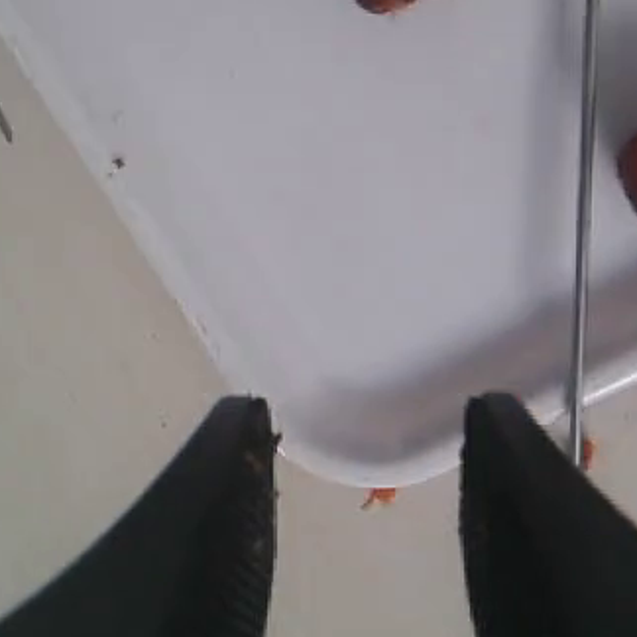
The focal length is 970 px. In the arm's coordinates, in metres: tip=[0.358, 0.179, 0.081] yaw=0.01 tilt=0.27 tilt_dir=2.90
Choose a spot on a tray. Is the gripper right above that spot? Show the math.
Tray: at (345, 185)
Where the gripper would land: (473, 236)
Offset right in the image ≈ -0.029 m
Offset up in the image ≈ 0.008 m
Image right, in the arm's axes = (cos(yaw), sin(yaw)) = (cos(0.01), sin(0.01)) = (1.000, 0.010)
Image up, in the arm's axes = (-sin(yaw), cos(yaw)) = (-0.010, 1.000)
Move = offset right × image right + offset up × image up = -0.029 × (1.000, 0.010) + 0.008 × (-0.010, 1.000) = (-0.029, 0.008) m
New position = tip + move = (0.358, 0.179) + (-0.029, 0.008) = (0.329, 0.187) m
Distance to move = √((-0.029)² + 0.008²) = 0.030 m
Lined up (within 0.02 m)? 0.030 ≥ 0.02, so no
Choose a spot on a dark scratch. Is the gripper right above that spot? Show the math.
Dark scratch: at (2, 122)
Where the gripper would land: (473, 236)
Offset right in the image ≈ -0.113 m
Offset up in the image ≈ 0.015 m
Image right, in the arm's axes = (cos(yaw), sin(yaw)) = (cos(0.01), sin(0.01)) = (1.000, 0.010)
Image up, in the arm's axes = (-sin(yaw), cos(yaw)) = (-0.010, 1.000)
Move = offset right × image right + offset up × image up = -0.113 × (1.000, 0.010) + 0.015 × (-0.010, 1.000) = (-0.113, 0.014) m
New position = tip + move = (0.358, 0.179) + (-0.113, 0.014) = (0.245, 0.193) m
Distance to move = √((-0.113)² + 0.014²) = 0.114 m
Lined up (within 0.02 m)? 0.114 ≥ 0.02, so no
